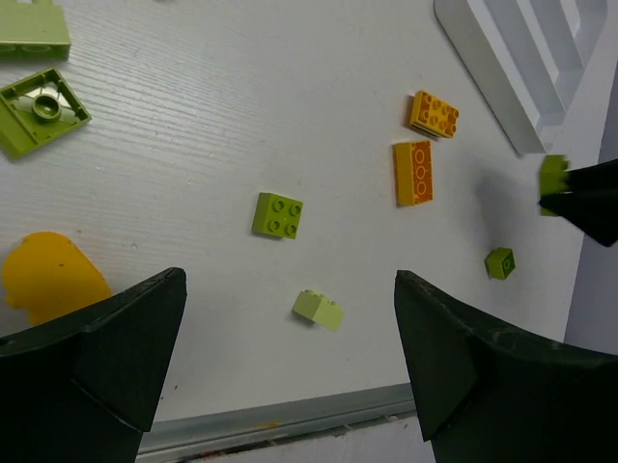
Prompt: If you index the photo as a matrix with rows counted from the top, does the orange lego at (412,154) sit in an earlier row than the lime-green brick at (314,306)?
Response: Yes

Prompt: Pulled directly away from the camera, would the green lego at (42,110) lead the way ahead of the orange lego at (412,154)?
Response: No

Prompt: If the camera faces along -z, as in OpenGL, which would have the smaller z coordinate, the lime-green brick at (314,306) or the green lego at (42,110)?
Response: The lime-green brick

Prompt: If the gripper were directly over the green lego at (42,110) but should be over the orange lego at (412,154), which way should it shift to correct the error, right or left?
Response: Right

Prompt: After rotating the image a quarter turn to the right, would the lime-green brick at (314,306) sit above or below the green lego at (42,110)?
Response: Below

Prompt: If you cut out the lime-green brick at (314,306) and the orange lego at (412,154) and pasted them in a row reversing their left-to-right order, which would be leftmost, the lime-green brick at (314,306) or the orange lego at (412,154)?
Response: The orange lego

